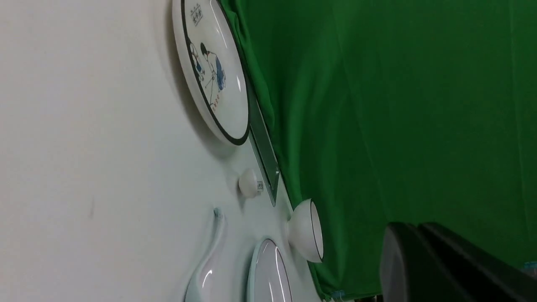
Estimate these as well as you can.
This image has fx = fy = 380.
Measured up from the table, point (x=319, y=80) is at 11.3 cm.
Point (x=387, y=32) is 23.3 cm above the table.
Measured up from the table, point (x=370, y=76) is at 19.6 cm.
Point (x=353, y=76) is 16.9 cm above the table.
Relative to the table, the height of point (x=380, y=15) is 22.6 cm.
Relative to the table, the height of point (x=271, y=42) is 5.1 cm.
